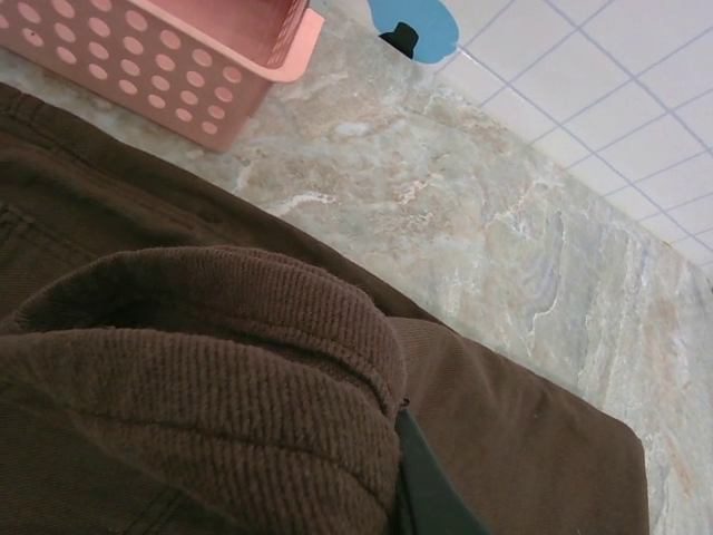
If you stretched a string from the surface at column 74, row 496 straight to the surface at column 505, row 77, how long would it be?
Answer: 453 mm
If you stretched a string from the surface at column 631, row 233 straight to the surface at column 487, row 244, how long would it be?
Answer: 283 mm
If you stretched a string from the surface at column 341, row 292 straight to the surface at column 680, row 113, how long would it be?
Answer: 489 mm
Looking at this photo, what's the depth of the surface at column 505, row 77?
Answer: 425 mm
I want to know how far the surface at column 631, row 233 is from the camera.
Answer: 548 mm
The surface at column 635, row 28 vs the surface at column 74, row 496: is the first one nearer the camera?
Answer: no
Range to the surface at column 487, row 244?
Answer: 385 mm
